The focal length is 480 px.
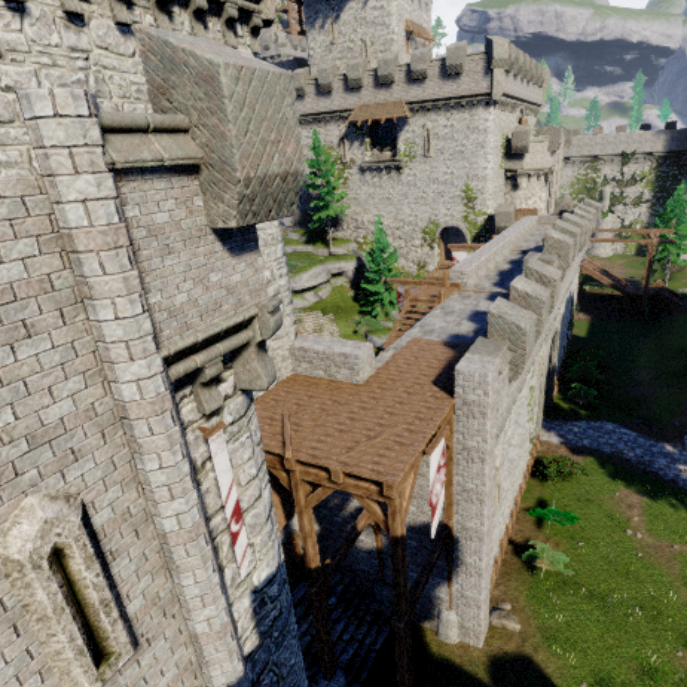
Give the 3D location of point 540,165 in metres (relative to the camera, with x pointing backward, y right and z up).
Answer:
(-42.57, 17.99, 16.08)

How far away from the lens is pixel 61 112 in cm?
466

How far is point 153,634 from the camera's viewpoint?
22.2ft

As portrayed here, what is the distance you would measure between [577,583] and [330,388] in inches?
527

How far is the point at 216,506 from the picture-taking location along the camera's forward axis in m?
7.67

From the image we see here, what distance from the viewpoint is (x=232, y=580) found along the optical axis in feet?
26.9

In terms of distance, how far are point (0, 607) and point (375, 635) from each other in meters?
15.1

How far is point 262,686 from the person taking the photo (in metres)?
9.28

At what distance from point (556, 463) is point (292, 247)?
32261 mm

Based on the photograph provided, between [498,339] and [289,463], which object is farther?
[498,339]

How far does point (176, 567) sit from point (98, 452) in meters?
2.03

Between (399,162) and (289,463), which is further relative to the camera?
(399,162)

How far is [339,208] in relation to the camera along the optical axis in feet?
148

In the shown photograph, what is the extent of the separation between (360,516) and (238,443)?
28.5 ft

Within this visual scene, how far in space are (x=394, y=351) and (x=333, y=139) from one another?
115ft

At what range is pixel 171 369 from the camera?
6.17m

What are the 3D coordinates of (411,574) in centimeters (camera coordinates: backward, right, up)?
(-1658, 245, -829)

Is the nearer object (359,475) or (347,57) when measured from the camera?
(359,475)

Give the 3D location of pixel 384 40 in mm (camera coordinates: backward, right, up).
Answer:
(-45778, 4022, 28414)

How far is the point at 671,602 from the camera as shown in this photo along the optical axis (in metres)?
17.0

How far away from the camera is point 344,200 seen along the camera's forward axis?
47.7m

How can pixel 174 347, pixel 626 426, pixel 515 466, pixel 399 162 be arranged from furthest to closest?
pixel 399 162
pixel 626 426
pixel 515 466
pixel 174 347

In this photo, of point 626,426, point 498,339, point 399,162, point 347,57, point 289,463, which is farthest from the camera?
point 347,57
